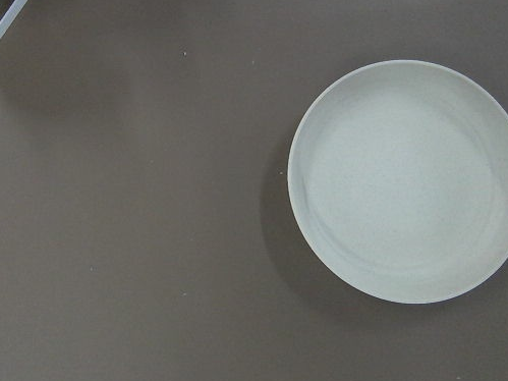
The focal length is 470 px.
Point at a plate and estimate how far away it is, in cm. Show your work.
Pixel: (404, 160)
Edges: (404, 60), (404, 302)
Span in pixels = 302 − 60 = 242 px
Actual span ≈ 19.7 cm
Depth = focal length × actual span ÷ span in pixels = 470 × 19.7 ÷ 242 = 38.3 cm
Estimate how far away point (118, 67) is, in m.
0.414
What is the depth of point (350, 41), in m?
0.418
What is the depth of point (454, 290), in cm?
38.2
